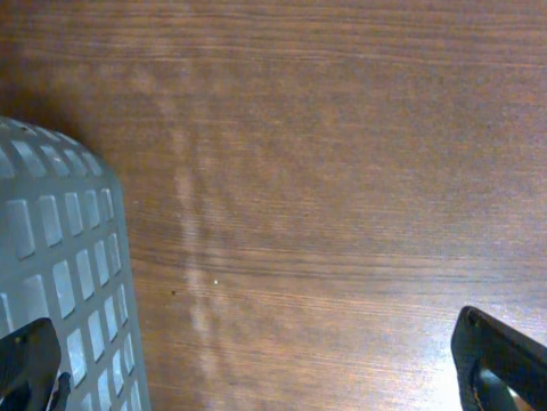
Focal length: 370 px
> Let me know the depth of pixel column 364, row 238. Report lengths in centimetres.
Estimated at 28.9 centimetres.
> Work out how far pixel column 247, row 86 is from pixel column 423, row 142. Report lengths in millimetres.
Estimated: 136 millimetres.
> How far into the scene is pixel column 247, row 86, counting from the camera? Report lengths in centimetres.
28.0 centimetres.
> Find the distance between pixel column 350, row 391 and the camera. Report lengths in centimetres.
30.4 centimetres or so.
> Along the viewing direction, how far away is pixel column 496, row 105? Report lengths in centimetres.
It's roughly 27.1 centimetres from the lens.
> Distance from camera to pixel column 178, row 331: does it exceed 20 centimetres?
Yes.
